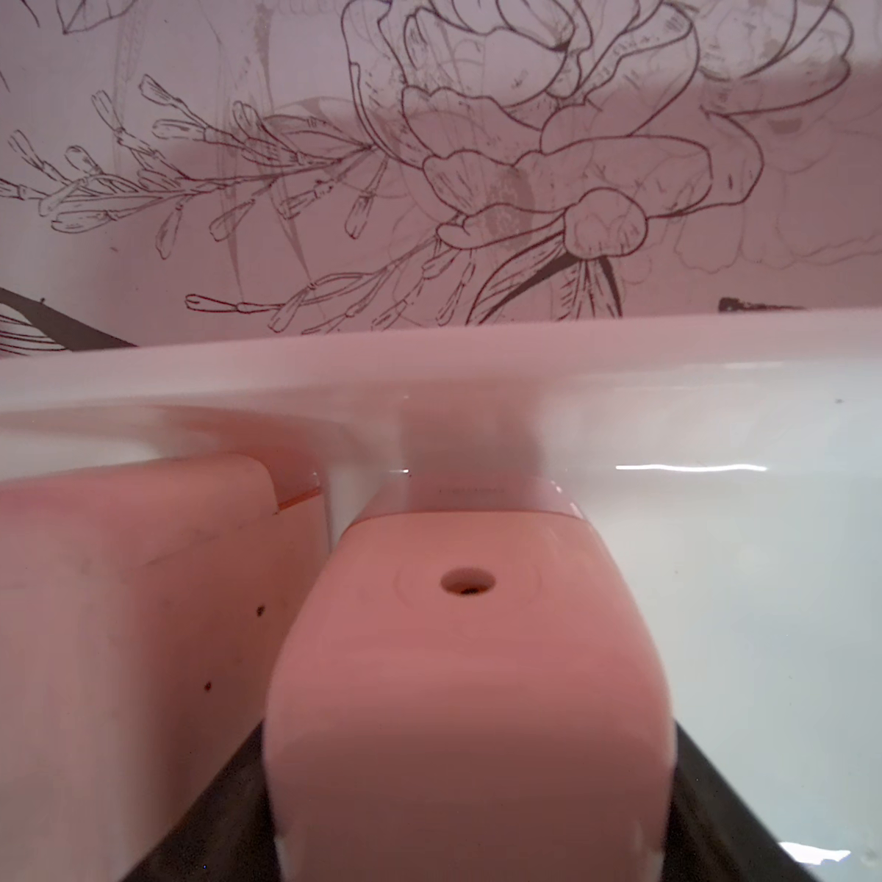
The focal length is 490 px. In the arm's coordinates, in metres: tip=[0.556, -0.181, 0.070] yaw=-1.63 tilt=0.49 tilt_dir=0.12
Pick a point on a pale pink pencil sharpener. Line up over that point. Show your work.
Pale pink pencil sharpener: pixel (473, 733)
Where the gripper would land: (472, 710)
Error right in the picture ~ 0.004 m
Error up in the picture ~ 0.017 m (as if seen from straight overhead; perspective puts the point's pixel below the landing spot)
Picture right, in the arm's axes = (cos(yaw), sin(yaw)) = (cos(-1.63), sin(-1.63)) = (-0.059, -0.998)
Picture up, in the arm's axes = (-sin(yaw), cos(yaw)) = (0.998, -0.059)
Move = error right * picture right + error up * picture up = 0.004 * (-0.059, -0.998) + 0.017 * (0.998, -0.059) = (0.017, -0.005) m
Target = tip + move = (0.556, -0.181) + (0.017, -0.005) = (0.573, -0.186) m
Distance to move = sqrt(0.017**2 + (-0.005)**2) = 0.018 m
Already lined up (within 0.02 m)? 0.018 < 0.02, so yes
